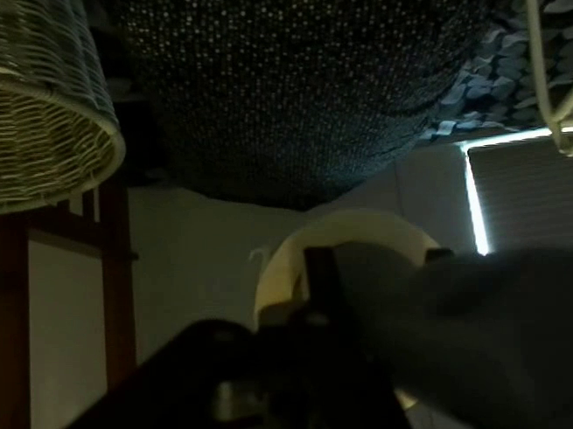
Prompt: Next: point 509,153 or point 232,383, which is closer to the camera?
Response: Point 232,383 is in front.

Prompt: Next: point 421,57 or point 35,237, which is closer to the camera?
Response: Point 421,57 is in front.

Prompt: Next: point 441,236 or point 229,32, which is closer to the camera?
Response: Point 229,32 is in front.

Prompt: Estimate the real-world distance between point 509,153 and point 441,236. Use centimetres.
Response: Around 24 cm, point to point.

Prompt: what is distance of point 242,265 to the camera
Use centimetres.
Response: I'd estimate 149 cm.

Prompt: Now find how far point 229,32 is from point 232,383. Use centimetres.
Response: Estimated: 57 cm.

